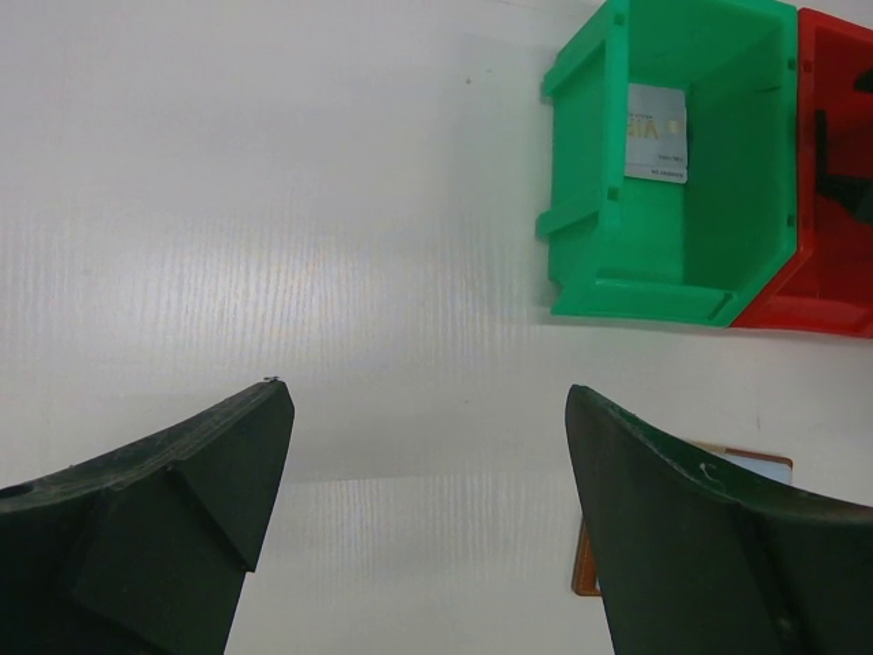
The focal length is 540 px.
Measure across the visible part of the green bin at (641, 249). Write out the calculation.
Real span ≈ 13.2 cm
Edge pixels: (553, 161), (796, 163)
Apparent span = √((796 - 553)² + (163 - 161)²) = 243 px
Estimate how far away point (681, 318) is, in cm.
32.0
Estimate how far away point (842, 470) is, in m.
0.389
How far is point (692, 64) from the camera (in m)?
0.332
